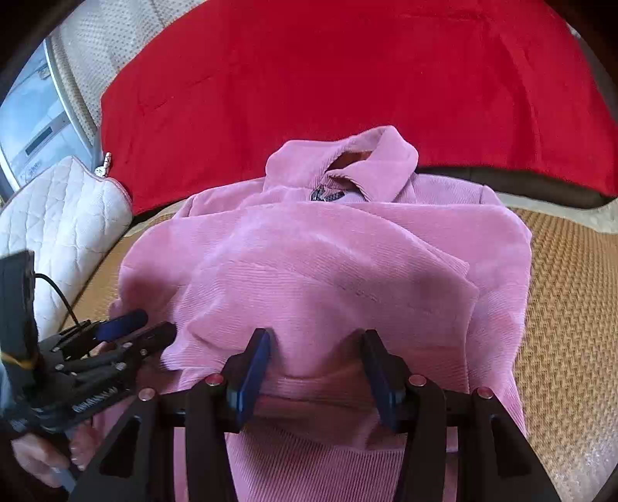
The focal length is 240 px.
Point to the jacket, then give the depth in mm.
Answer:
[328,262], 126 mm

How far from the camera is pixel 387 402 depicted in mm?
72

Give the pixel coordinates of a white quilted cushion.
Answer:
[58,216]

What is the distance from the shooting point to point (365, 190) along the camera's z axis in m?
0.203

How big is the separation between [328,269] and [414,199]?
141mm

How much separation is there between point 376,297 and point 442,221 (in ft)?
0.272

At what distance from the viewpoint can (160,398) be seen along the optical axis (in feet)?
0.221

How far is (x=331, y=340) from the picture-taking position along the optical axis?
0.119 metres

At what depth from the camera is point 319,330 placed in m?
0.119

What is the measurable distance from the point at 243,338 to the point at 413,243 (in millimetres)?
108

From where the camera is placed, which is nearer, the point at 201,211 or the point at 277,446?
the point at 277,446

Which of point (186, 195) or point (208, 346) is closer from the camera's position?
point (208, 346)

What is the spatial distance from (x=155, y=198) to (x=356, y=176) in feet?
1.485

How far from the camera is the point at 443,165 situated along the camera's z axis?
0.808 feet

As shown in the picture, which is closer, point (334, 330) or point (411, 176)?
point (334, 330)

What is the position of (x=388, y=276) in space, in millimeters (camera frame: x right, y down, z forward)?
(41, 3, 122)

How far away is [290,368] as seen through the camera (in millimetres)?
115

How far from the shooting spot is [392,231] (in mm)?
126

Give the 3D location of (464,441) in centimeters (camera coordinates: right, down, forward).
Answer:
(5.3, 5.9, 5.3)
